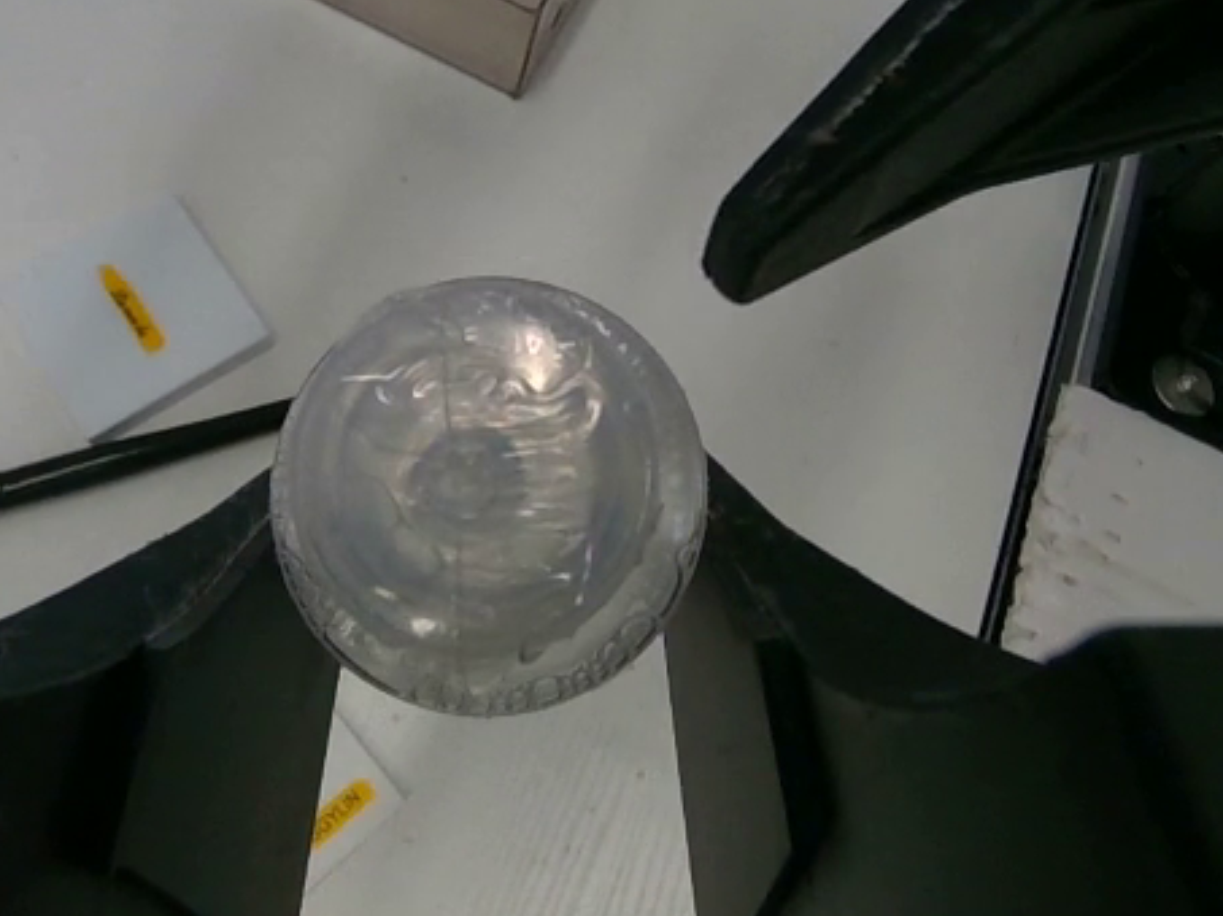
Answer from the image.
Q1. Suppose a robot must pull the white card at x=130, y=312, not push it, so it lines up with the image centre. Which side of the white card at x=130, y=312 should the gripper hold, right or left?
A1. right

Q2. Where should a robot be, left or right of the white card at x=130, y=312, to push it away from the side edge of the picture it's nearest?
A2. left

